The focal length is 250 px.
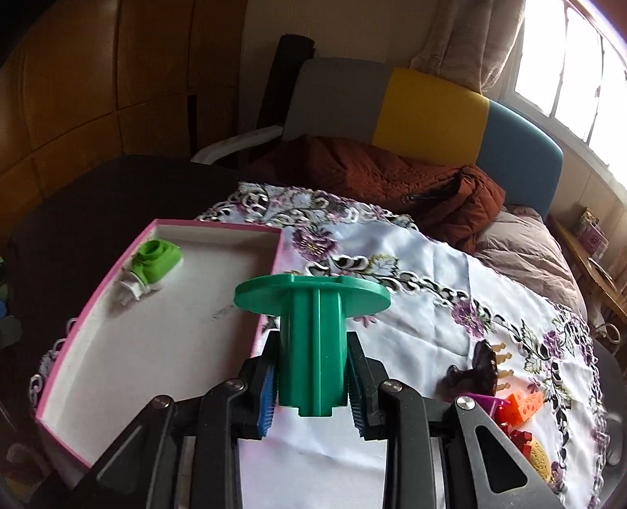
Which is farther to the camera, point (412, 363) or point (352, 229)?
point (352, 229)

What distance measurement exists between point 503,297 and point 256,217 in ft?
1.366

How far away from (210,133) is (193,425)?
141.2 centimetres

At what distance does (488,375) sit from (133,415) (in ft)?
1.018

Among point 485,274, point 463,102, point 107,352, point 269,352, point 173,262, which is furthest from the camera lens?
point 463,102

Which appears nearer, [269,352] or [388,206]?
[269,352]

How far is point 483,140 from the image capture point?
646 mm

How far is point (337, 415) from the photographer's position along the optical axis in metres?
0.167

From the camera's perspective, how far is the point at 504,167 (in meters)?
0.642

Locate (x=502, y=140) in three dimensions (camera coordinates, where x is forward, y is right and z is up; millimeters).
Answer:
(614, 660, 418)

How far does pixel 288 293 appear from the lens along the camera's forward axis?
10.2cm

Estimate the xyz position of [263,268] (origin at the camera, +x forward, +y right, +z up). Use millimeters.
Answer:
(278, -57, -16)

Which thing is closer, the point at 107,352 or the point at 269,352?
the point at 269,352

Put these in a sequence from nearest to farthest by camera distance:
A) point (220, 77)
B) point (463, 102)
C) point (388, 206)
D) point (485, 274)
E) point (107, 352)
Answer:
point (107, 352), point (485, 274), point (388, 206), point (463, 102), point (220, 77)

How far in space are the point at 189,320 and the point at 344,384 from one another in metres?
0.186

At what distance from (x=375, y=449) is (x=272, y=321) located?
0.499ft

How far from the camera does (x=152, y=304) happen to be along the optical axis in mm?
220

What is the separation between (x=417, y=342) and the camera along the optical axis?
0.232m

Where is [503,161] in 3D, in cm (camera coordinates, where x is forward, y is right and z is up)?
(63.7, 66.8, 34.3)

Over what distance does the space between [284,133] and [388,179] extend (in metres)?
0.541

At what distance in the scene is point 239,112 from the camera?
1273 mm

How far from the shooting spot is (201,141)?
1.124 metres

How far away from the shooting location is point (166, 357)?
18.0 cm
